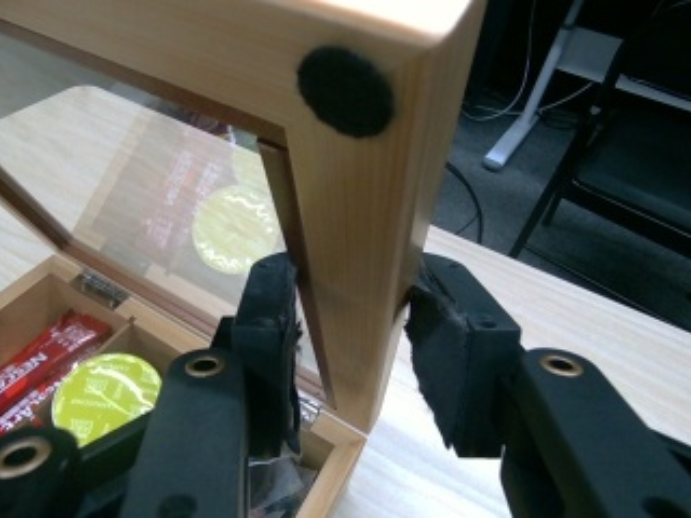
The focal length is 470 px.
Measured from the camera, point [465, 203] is 1.554 m away.
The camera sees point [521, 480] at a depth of 0.070 m.
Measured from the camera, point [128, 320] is 0.267 m away.
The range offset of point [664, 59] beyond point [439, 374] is 0.735 m.
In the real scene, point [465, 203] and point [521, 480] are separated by 1.541 m, point to point.
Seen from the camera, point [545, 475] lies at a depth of 0.067 m.
